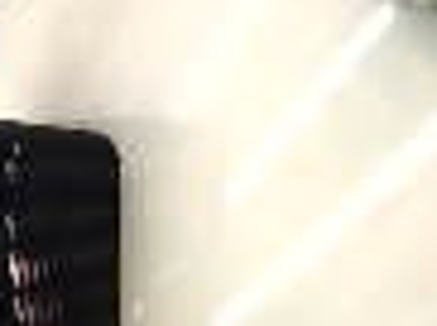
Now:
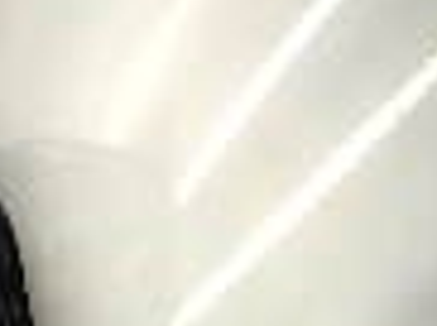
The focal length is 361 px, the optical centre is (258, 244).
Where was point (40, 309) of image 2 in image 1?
[124, 259]
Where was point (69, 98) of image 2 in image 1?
[172, 101]
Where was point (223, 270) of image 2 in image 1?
[261, 190]
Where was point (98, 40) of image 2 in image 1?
[195, 68]
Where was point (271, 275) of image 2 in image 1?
[287, 187]
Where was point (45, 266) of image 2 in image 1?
[136, 214]
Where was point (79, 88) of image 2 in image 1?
[180, 95]
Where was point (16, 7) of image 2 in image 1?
[132, 42]
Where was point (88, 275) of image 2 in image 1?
[171, 213]
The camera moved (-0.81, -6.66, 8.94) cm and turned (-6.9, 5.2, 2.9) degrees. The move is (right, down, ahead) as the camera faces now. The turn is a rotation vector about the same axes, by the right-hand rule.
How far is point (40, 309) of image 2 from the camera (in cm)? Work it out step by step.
In image 1: (124, 259)
Lens distortion: too large to triangulate
Depth ≈ 21.0 cm
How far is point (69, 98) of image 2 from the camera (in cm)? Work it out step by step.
In image 1: (172, 101)
Lens distortion: too large to triangulate
Depth ≈ 14.0 cm
